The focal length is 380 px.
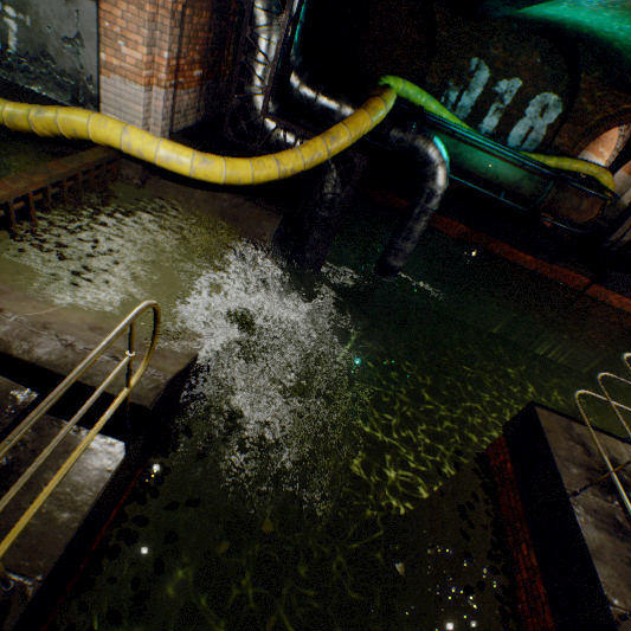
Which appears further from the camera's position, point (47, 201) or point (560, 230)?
point (560, 230)

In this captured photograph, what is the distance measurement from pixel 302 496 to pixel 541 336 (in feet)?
41.6

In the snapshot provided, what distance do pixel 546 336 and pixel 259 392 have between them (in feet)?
41.3

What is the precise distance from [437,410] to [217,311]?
32.4ft

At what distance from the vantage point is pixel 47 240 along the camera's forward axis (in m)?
4.90

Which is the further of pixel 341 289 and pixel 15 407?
pixel 341 289

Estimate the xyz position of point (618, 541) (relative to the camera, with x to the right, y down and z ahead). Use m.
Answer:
(3.38, 2.53, 4.19)

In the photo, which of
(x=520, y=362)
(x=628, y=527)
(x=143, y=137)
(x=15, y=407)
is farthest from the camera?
(x=520, y=362)

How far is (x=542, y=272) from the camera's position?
14792 mm

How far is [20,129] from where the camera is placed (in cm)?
585

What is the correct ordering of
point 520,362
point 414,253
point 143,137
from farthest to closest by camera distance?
point 520,362, point 414,253, point 143,137

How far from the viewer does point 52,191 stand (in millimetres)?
4932

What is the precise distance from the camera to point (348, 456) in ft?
32.4

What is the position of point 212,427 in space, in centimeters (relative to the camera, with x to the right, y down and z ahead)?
(-237, 259, 845)

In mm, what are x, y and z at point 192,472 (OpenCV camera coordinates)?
(-2537, 3242, 7500)

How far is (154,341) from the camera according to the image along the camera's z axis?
2.98 m

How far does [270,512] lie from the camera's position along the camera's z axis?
8045 millimetres

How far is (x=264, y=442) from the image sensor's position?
922 cm

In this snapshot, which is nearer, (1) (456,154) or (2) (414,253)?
(1) (456,154)

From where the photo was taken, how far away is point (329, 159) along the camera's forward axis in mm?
7492

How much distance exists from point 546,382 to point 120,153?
55.9 ft

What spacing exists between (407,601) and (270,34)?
1005 centimetres

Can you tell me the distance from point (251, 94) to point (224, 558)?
8.62 meters
